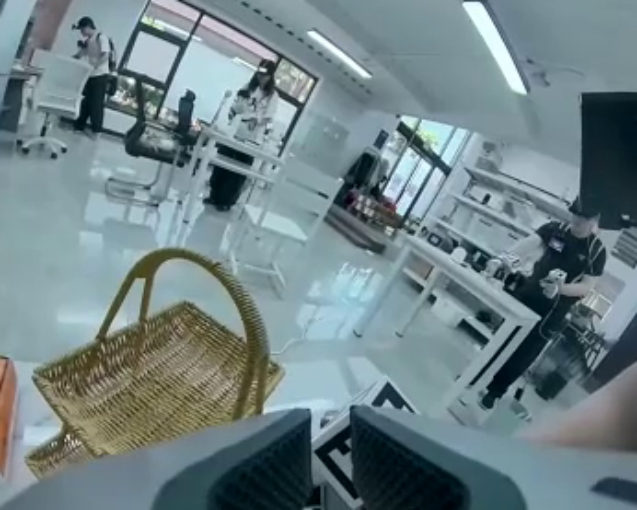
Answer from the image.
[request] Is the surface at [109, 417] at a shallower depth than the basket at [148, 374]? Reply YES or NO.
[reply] YES
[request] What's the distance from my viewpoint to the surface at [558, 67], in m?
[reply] Around 1.79 m
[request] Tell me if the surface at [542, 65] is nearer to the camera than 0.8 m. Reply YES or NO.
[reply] NO
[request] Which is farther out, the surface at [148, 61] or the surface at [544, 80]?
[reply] The surface at [148, 61]
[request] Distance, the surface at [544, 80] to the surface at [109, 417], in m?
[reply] Around 3.04 m
